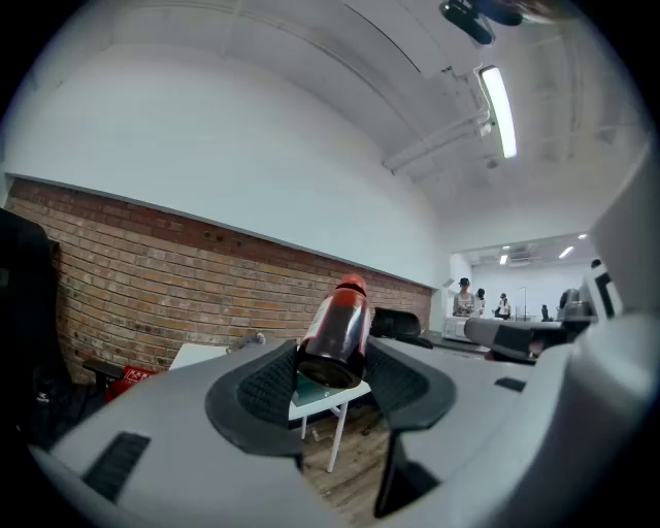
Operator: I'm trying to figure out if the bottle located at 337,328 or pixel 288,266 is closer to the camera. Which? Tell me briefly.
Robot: The bottle located at 337,328, it seems.
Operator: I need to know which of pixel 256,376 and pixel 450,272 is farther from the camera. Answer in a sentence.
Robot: Pixel 450,272 is more distant.
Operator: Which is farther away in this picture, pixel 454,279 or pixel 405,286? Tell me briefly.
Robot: Pixel 454,279.
